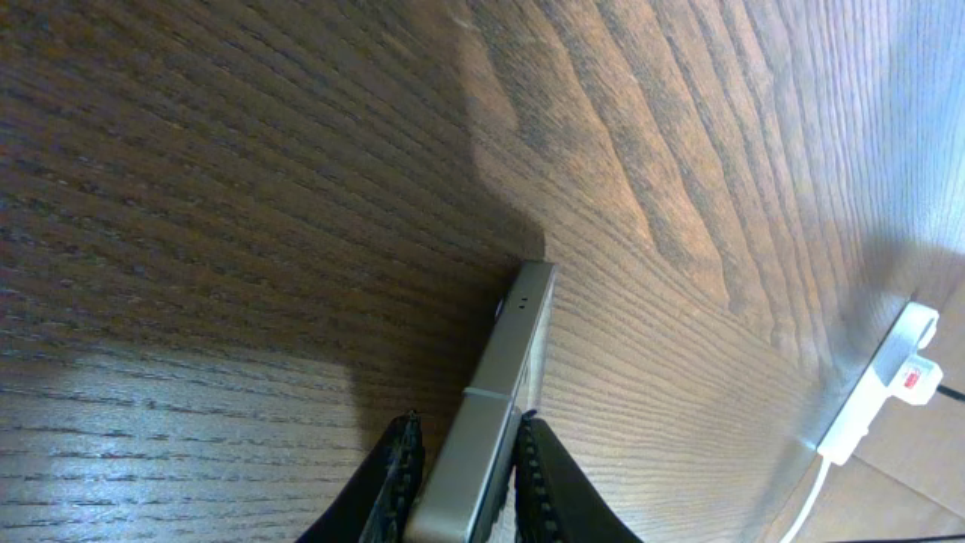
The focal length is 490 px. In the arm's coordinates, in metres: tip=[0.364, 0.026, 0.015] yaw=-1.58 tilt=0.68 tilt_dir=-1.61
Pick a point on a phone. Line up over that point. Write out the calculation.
Phone: at (504, 340)
Where the gripper would land: (481, 445)
Offset right in the picture ≈ 0.012 m
Offset up in the picture ≈ 0.015 m
Picture right, in the arm's axes = (cos(yaw), sin(yaw)) = (cos(-1.58), sin(-1.58)) = (-0.009, -1.000)
Picture up, in the arm's axes = (-sin(yaw), cos(yaw)) = (1.000, -0.009)
Move = offset right · picture right + offset up · picture up = 0.012 · (-0.009, -1.000) + 0.015 · (1.000, -0.009) = (0.015, -0.012) m
Target = tip + move = (0.364, 0.026) + (0.015, -0.012) = (0.379, 0.014) m
Distance to move = √(0.015² + (-0.012)²) = 0.019 m
Lined up before the move (within 0.02 m)? 0.019 < 0.02, so yes
